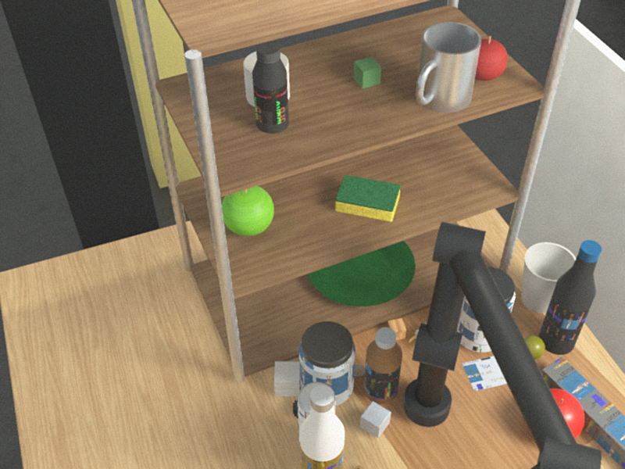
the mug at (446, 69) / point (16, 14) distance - 1.27 meters
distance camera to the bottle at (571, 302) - 1.18 meters
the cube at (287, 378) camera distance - 1.21 meters
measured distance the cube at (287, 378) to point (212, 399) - 0.13 meters
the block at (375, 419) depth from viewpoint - 1.16 meters
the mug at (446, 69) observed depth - 1.01 meters
